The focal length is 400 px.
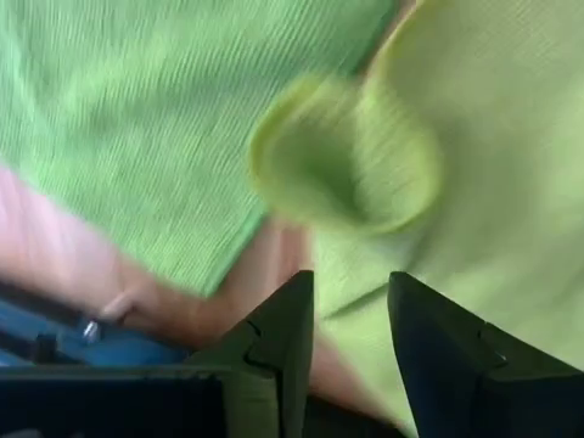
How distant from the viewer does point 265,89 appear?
158mm

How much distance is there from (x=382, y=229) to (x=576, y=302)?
3.26 inches

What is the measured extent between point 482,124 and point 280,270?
4.34 inches

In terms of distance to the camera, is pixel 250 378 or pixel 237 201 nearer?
pixel 250 378

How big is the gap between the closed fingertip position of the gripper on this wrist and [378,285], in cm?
7.2

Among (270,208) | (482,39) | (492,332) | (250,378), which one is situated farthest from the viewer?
(270,208)

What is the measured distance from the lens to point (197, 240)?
0.661 feet

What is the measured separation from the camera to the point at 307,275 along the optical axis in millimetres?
102

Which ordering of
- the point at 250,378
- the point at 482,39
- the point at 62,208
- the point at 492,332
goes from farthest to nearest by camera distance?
1. the point at 62,208
2. the point at 482,39
3. the point at 492,332
4. the point at 250,378

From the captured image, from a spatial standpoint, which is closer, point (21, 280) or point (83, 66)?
point (83, 66)

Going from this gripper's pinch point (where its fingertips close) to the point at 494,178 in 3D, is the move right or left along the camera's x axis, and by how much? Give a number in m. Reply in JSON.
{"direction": "right", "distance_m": 0.056}

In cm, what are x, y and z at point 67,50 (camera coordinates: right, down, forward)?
(-10.1, -7.6, 18.5)

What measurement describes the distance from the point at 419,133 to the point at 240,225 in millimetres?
92

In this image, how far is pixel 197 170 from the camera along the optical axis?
0.184 m

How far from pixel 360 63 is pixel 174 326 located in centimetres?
18.3

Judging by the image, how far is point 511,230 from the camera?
146 mm

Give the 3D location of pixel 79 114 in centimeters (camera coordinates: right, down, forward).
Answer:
(-10.3, -5.1, 19.9)

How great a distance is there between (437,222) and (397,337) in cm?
7.8

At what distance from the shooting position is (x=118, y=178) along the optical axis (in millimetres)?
207

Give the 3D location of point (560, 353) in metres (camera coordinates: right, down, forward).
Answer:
(0.118, 0.059, 0.162)

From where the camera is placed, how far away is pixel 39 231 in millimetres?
248

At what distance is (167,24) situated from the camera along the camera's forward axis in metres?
0.162

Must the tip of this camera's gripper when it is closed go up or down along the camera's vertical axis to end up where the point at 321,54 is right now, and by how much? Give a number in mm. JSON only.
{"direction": "up", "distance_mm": 81}

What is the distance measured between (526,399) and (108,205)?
0.216 meters

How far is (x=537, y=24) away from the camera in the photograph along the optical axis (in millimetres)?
116

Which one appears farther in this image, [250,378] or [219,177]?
[219,177]

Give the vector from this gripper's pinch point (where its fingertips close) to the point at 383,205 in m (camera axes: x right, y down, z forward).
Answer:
(0.019, -0.026, 0.051)
